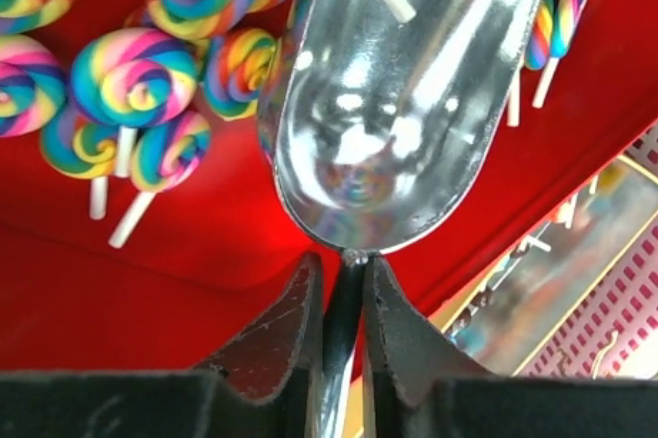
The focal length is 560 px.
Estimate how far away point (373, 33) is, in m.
0.119
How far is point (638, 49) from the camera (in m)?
0.185
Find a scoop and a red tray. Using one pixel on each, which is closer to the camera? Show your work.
Scoop: at (381, 111), depth ≈ 12.5 cm
Red tray: at (33, 276), depth ≈ 14.9 cm
Comparison: 12.5 < 14.9
Answer: scoop
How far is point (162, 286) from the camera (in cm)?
18.1
